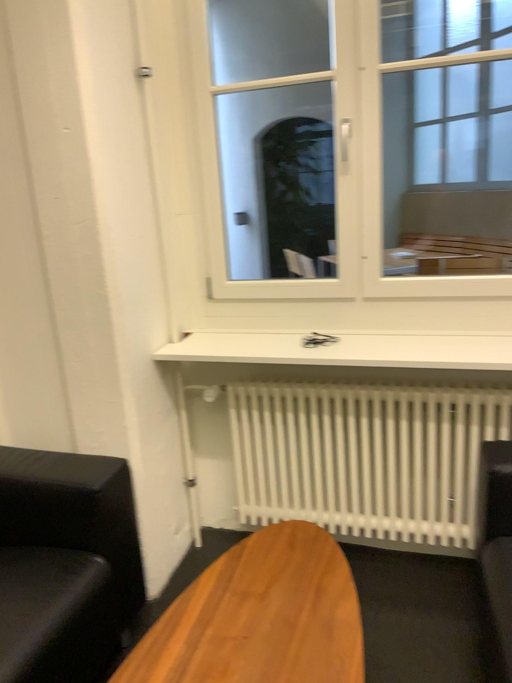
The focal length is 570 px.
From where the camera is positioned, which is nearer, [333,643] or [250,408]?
[333,643]

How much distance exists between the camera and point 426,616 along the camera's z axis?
6.42 feet

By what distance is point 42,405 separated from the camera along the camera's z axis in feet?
6.91

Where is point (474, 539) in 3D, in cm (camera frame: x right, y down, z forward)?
(84, 78, 218)

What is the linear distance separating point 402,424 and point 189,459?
887mm

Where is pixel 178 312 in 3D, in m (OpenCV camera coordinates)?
(-0.31, -0.09, 2.29)

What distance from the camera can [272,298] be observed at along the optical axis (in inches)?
89.9

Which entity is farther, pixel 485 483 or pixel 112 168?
pixel 485 483

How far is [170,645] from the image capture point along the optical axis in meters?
1.39

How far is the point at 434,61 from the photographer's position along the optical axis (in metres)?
1.92

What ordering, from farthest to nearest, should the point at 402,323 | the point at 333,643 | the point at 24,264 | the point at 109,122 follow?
the point at 402,323 → the point at 24,264 → the point at 109,122 → the point at 333,643

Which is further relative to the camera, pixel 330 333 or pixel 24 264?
pixel 330 333

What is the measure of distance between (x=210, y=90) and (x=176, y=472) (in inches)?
58.3

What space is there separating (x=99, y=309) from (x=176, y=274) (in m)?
0.42

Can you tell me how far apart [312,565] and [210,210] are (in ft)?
4.49

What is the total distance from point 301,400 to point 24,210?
1.18 meters

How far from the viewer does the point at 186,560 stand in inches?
90.1

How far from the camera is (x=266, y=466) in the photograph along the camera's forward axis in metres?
2.25

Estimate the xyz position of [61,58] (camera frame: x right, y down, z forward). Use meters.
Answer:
(-0.58, -0.83, 1.71)

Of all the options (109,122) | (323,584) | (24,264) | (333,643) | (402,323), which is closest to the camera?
(333,643)

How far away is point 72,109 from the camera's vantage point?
1.74 meters

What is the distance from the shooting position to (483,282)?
1.99 metres

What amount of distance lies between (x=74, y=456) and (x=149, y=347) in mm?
443
